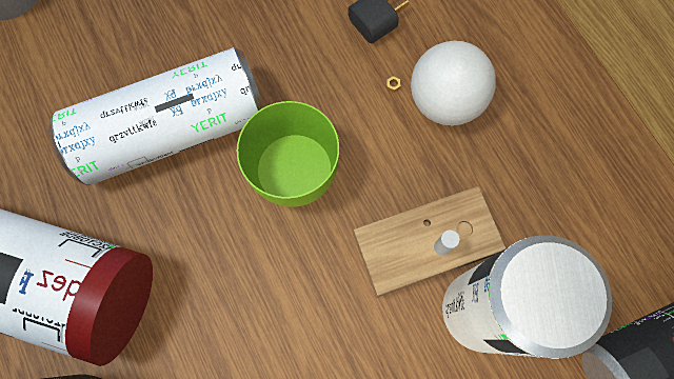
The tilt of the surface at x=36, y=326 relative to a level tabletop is 39°.
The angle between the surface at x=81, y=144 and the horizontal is 26°.
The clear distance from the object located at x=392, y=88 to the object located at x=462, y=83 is 0.013 m.
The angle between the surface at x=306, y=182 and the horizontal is 0°.
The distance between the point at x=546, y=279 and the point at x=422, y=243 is 0.125 m.
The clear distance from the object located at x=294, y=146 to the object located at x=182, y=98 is 0.005 m.
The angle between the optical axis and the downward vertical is 15°.
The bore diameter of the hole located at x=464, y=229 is 0.011 m.
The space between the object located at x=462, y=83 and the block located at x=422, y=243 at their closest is 0.044 m.
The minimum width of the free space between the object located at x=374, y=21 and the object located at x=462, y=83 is 0.040 m.
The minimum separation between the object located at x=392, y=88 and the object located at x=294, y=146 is 0.063 m.
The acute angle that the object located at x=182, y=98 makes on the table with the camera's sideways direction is 22°.
